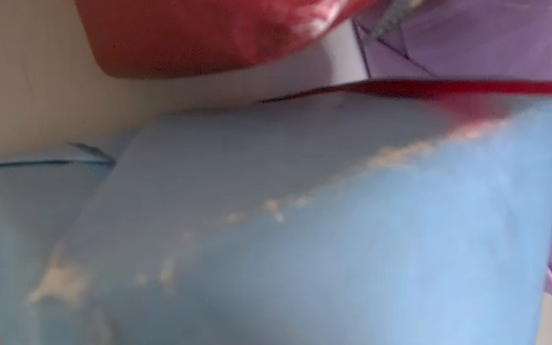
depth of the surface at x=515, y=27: 15 cm.
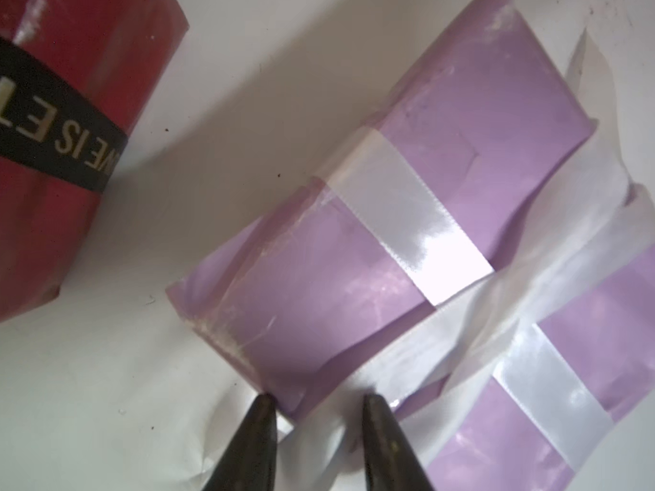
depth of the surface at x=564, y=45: 19 cm.
